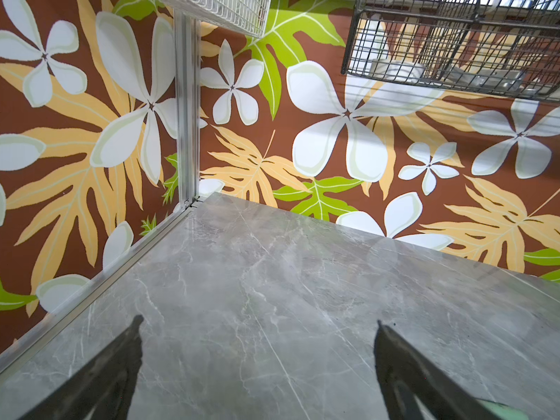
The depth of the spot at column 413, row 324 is 0.35 metres.
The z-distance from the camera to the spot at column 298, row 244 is 0.46 metres.
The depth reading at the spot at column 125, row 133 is 0.35 metres.
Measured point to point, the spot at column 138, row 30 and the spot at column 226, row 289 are 0.39 metres apart.
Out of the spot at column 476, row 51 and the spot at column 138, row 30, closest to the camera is the spot at column 138, row 30.
